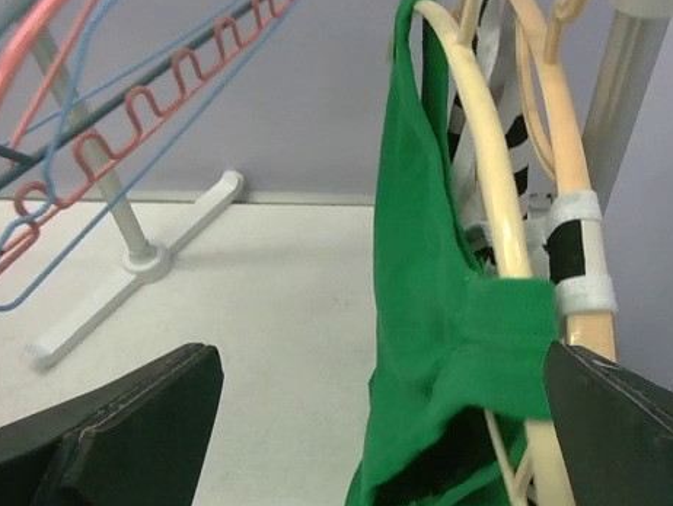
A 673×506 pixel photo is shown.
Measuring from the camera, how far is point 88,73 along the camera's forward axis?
740mm

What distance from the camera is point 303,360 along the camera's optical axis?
0.693m

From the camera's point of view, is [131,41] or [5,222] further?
[5,222]

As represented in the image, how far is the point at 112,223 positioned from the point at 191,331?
0.760ft

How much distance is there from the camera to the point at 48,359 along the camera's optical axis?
70.0 centimetres

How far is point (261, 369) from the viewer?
2.261 ft

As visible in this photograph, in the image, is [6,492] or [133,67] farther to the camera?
[133,67]

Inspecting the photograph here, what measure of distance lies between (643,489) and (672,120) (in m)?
0.560

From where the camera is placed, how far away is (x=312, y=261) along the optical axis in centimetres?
78.8

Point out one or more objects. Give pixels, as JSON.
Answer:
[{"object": "hanger", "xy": [490, 172]}]

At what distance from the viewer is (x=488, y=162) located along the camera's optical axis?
20.4 cm

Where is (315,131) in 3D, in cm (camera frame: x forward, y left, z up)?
(79.8, 2.8, 16.5)

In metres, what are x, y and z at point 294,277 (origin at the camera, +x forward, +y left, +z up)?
(0.772, 0.054, -0.033)

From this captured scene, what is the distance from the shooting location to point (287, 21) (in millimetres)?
679

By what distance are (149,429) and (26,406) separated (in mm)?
673

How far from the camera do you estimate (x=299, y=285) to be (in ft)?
2.508

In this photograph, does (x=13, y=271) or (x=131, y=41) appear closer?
(x=131, y=41)

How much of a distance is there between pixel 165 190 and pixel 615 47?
77.6cm
